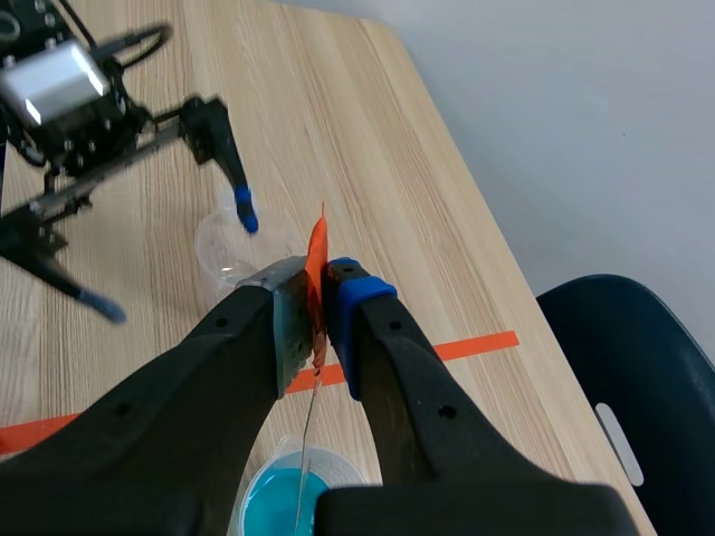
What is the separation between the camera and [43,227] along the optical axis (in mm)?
258

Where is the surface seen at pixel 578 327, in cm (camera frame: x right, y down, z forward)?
(30.7, 8.9, 62.4)

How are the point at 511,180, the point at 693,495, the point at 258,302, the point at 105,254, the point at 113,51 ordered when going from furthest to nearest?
the point at 511,180 → the point at 693,495 → the point at 105,254 → the point at 113,51 → the point at 258,302

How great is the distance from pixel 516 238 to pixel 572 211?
160mm

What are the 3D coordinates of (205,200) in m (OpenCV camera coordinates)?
(-0.184, -0.075, 0.504)

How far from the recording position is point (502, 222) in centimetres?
113.1

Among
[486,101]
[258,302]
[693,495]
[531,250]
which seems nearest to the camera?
[258,302]

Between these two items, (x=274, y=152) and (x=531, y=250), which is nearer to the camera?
(x=274, y=152)

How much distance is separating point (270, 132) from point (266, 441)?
399 millimetres

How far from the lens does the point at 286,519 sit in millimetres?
364

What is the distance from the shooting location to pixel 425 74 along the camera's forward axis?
90.0cm

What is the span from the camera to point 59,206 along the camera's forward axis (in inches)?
10.39

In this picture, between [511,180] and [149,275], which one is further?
[511,180]

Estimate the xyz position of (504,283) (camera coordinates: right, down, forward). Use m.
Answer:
(0.193, 0.024, 0.601)

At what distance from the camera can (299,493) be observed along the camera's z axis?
0.370 m

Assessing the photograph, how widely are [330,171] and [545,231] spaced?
2.380 ft

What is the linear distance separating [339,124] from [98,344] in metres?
0.435

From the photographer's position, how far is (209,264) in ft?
1.523

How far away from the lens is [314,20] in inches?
30.34

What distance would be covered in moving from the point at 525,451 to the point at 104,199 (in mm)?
533

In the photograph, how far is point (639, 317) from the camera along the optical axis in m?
0.578

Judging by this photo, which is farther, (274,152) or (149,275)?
(274,152)

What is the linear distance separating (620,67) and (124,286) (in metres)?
0.873
